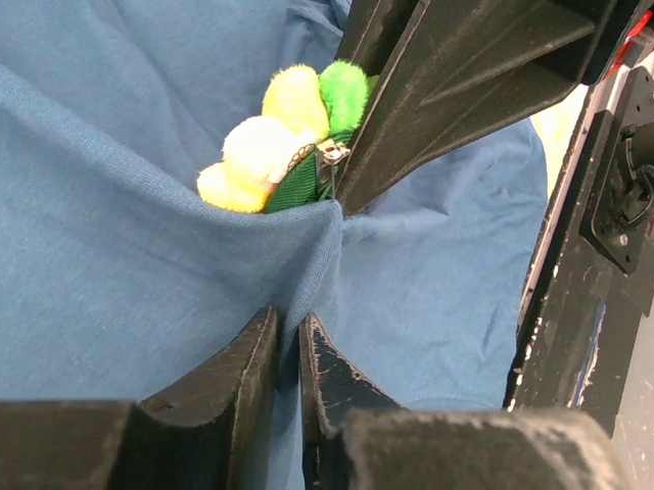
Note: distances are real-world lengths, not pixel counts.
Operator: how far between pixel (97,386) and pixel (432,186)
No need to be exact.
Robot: They're about 21 centimeters apart.
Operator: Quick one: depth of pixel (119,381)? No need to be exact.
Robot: It's 17 centimeters away.
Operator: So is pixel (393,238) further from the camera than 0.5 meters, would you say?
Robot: Nope.
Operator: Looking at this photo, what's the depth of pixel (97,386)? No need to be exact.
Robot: Depth: 17 centimeters.
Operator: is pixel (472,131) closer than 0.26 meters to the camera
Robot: Yep.
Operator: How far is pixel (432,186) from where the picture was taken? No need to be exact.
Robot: Pixel (432,186) sits about 28 centimeters away.
